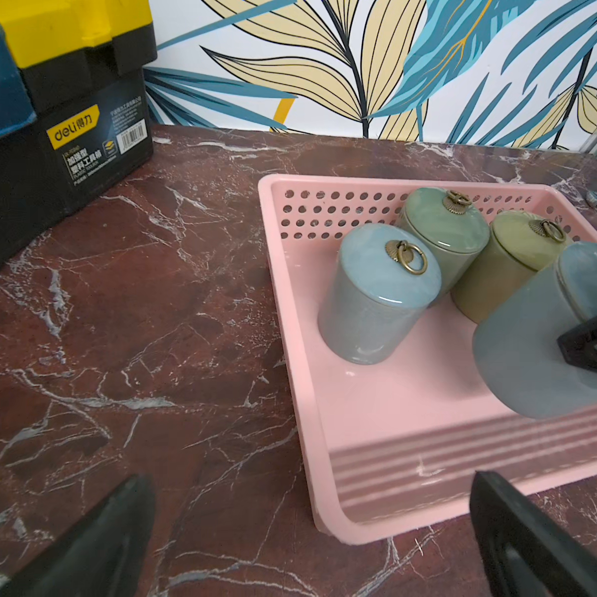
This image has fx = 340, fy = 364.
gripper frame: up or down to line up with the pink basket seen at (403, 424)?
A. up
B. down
B.
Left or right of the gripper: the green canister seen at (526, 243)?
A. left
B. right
B.
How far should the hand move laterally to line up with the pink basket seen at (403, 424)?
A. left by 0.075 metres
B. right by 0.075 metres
B.
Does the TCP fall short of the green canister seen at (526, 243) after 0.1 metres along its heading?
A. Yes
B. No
A.
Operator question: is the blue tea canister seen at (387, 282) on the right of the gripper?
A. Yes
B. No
A.
